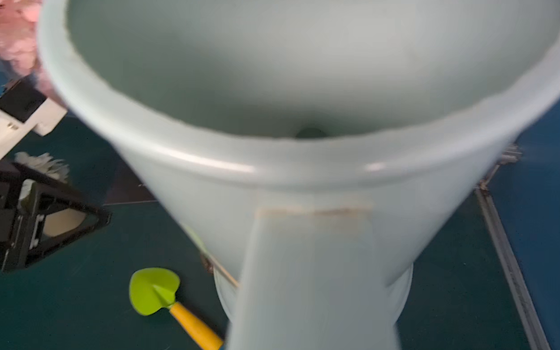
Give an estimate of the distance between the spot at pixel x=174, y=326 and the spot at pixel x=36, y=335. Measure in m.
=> About 0.217 m
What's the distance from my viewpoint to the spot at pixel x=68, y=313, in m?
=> About 0.556 m
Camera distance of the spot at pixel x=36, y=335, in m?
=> About 0.538 m
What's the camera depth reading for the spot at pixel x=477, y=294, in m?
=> About 0.550 m
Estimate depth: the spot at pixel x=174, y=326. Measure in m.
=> About 0.538 m
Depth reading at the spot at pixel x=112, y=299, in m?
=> About 0.569 m
